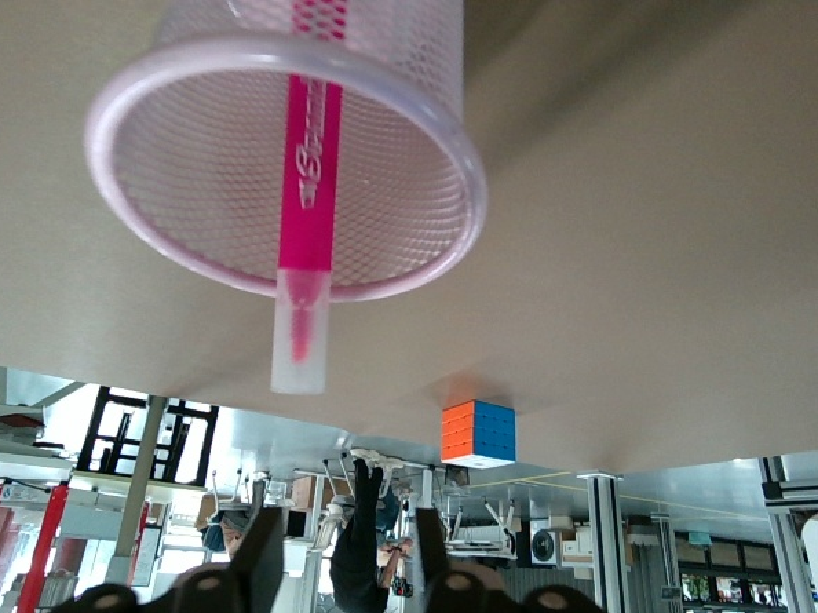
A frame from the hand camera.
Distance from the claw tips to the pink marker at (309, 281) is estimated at 8.3 centimeters.
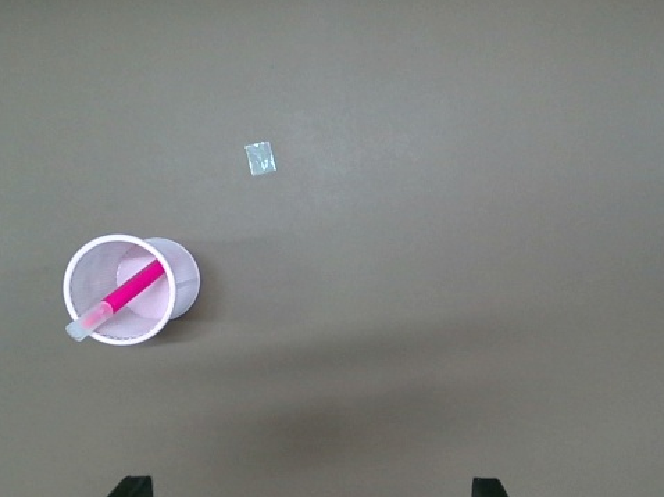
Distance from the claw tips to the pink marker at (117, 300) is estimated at 34.3 centimeters.
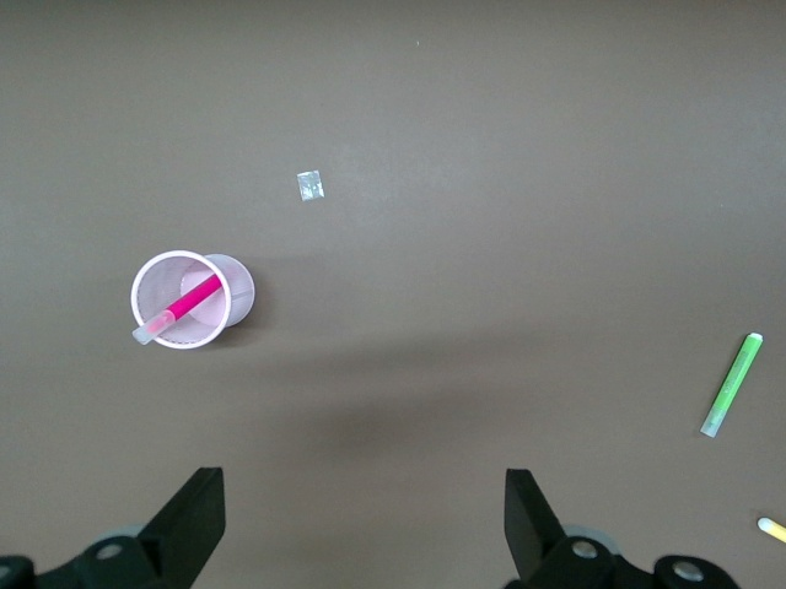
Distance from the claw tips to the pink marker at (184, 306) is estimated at 35.0 centimeters.
